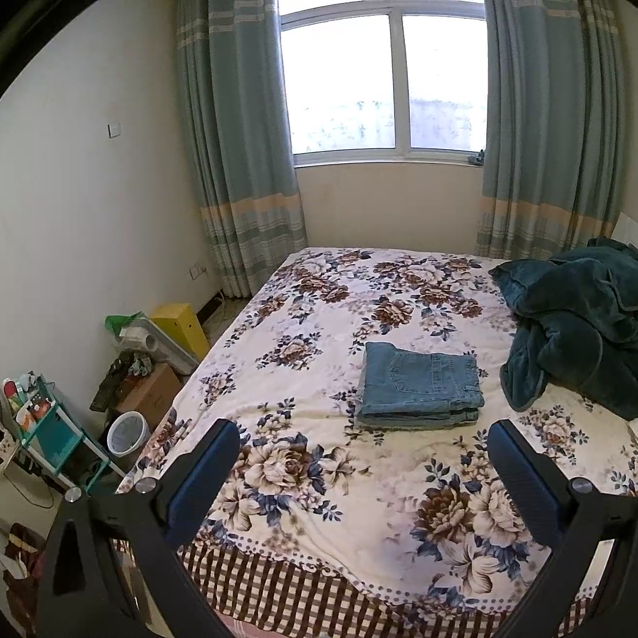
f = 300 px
Suppose the image is mirrored so that its top and bottom trade places. Is the white bin at x=125, y=432 then on the right or left side?
left
If the image were rotated 180 degrees, which side would the white bin at x=125, y=432 be on, left or right?
right
